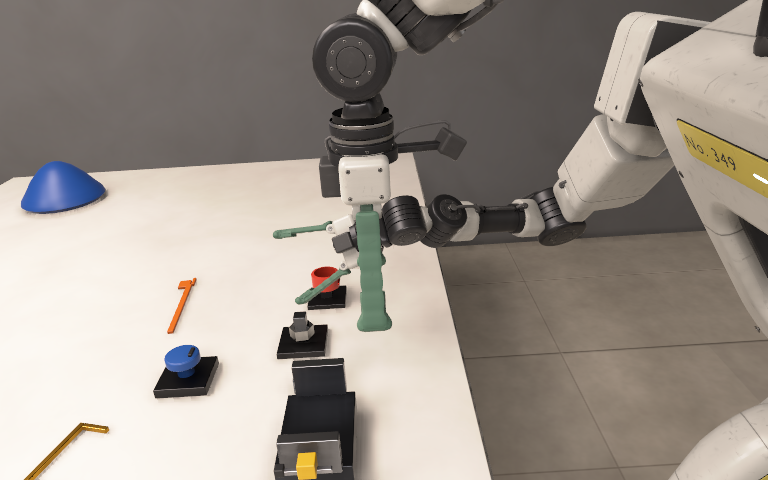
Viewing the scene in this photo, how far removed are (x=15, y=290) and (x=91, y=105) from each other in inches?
66.06

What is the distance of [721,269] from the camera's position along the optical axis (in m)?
2.859

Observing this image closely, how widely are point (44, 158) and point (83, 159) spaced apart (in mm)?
204

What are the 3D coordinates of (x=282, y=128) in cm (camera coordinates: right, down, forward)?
(-53.2, -58.5, 296.0)

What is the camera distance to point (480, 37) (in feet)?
9.154

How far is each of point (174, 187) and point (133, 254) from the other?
601mm

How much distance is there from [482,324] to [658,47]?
187.2 cm

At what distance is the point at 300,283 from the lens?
4.789ft

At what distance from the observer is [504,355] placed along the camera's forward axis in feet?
7.642

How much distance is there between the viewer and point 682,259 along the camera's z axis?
297.6 cm

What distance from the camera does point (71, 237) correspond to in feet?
5.984

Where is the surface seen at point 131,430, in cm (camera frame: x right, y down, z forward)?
(-45.1, 34.0, 100.8)

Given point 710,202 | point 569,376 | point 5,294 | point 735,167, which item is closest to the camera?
point 735,167

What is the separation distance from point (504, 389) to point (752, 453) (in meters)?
1.281

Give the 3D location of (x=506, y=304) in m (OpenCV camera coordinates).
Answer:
(0.581, 0.306, 2.680)

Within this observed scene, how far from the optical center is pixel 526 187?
3.131m

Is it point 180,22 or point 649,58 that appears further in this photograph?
point 180,22

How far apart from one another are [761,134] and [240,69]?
2.650 meters

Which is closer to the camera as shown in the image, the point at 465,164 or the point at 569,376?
the point at 569,376

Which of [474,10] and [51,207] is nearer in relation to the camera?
[51,207]

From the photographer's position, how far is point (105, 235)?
5.979ft

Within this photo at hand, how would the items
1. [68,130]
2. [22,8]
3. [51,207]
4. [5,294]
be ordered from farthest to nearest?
[68,130]
[22,8]
[51,207]
[5,294]

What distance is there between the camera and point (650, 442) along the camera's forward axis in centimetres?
186.7
